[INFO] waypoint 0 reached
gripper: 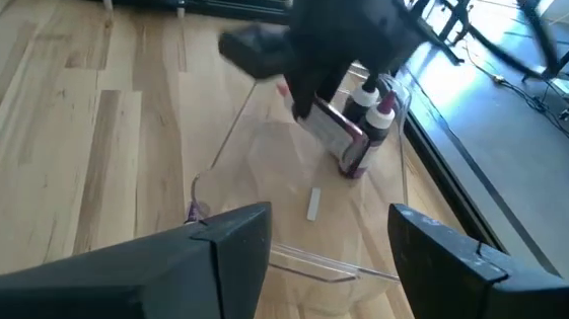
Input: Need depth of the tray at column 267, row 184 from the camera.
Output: 0.37 m
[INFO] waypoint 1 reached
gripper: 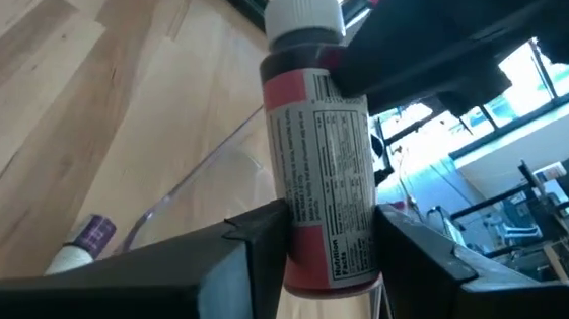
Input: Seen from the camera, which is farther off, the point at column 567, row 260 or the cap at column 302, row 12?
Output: The point at column 567, row 260
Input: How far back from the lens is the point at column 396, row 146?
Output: 3.44 m
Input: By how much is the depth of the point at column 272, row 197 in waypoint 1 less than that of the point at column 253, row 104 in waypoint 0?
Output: 0.10 m
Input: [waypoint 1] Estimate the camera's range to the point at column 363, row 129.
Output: 0.10 m
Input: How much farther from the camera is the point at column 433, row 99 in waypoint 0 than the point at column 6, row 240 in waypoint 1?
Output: 2.09 m
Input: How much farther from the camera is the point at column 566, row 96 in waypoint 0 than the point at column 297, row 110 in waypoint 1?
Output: 2.40 m
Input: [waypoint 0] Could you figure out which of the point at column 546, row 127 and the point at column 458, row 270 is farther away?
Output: The point at column 546, row 127
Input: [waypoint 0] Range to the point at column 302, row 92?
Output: 0.31 m
